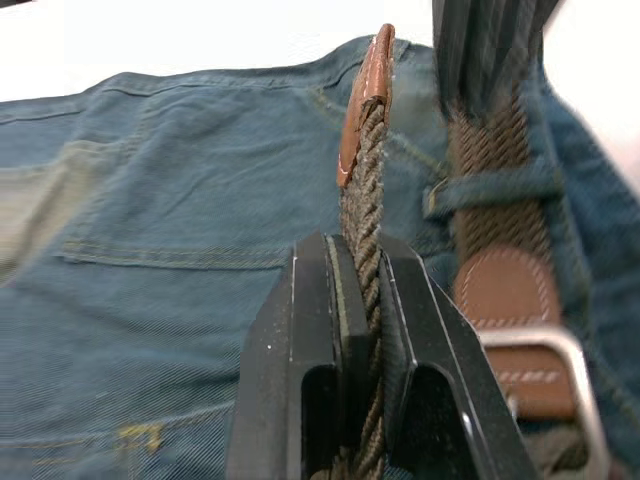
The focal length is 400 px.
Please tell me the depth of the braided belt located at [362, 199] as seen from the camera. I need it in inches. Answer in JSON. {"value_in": 3.0}
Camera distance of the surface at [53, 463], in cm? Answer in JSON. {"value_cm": 14.6}
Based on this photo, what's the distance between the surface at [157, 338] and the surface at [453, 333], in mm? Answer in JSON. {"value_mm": 148}
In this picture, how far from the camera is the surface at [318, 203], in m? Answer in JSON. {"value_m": 0.209}
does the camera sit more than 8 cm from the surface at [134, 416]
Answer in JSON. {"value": true}
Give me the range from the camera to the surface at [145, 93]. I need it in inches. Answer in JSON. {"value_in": 12.1}
